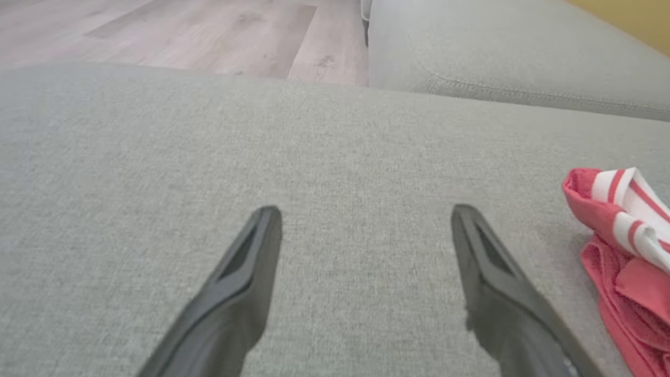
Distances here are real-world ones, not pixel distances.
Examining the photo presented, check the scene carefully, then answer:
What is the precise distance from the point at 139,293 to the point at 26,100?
0.240 m

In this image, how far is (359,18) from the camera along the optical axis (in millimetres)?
2147

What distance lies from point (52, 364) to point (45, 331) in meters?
0.016

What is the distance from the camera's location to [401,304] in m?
0.191

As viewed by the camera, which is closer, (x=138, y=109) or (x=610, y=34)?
(x=138, y=109)

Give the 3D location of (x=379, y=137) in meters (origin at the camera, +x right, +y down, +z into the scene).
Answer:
(0.032, -0.037, 0.313)

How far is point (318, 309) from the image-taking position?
0.187 metres

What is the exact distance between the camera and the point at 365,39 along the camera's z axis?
72.35 inches

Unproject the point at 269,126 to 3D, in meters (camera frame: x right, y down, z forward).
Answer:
(-0.047, -0.044, 0.316)

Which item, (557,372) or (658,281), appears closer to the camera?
(557,372)

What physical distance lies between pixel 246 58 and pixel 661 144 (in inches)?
53.01

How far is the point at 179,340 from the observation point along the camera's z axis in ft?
0.228

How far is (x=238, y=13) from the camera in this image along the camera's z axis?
197.0cm

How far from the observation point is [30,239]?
209 millimetres

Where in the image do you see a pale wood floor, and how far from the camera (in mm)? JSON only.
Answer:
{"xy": [61, 12], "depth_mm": 1715}

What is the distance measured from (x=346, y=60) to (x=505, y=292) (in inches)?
62.59

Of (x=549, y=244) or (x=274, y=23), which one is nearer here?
(x=549, y=244)

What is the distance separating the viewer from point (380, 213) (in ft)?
0.785
